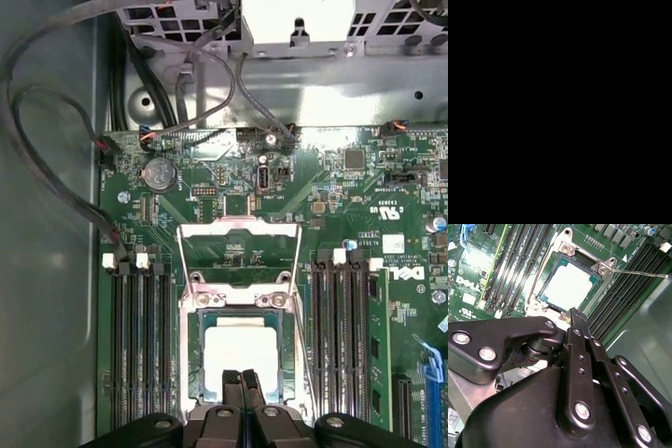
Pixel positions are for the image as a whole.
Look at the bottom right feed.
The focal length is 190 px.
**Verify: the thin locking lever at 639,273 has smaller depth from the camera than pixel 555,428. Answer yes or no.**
no

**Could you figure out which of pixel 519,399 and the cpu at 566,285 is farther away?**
cpu at 566,285

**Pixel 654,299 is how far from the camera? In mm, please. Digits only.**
216

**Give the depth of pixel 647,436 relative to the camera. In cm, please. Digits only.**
6.6

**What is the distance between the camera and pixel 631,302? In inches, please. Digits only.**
8.6

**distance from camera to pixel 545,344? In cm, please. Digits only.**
11.1

